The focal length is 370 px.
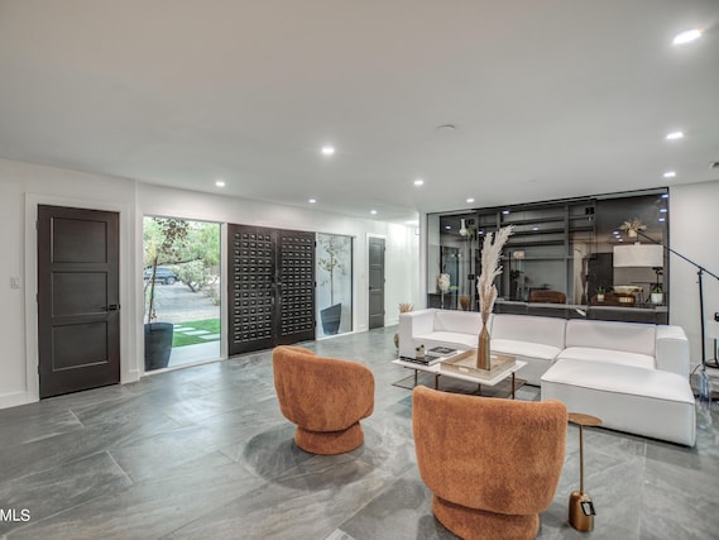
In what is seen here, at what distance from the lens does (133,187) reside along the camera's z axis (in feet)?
14.6

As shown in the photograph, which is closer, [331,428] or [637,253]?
[331,428]

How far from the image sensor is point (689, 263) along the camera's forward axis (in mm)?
5090

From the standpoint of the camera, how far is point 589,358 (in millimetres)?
4047

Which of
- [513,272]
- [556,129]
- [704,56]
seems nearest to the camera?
[704,56]

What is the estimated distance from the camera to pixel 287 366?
106 inches

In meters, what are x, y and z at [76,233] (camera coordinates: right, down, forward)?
(-3.21, -0.41, 4.01)

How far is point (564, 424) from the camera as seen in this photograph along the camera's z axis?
1689 mm

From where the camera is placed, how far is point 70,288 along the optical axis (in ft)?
13.0

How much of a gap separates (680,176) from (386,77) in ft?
14.6

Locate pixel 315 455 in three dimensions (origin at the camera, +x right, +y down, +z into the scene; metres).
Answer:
(-0.33, 1.36, 2.67)

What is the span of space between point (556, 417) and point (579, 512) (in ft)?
2.44

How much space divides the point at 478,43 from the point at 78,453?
150 inches

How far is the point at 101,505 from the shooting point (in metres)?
2.10

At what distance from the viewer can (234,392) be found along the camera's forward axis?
406 cm

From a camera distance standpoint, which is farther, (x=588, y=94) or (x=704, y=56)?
(x=588, y=94)

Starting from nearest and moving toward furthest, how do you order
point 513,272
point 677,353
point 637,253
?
1. point 677,353
2. point 637,253
3. point 513,272

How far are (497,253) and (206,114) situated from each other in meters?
2.53

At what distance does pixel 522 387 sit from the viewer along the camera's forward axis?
170 inches

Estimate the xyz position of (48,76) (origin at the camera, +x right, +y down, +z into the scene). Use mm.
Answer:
(-1834, -1139, 2079)

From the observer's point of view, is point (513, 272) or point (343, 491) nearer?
point (343, 491)

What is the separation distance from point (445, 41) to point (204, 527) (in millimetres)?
2806

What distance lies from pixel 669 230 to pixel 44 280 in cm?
778
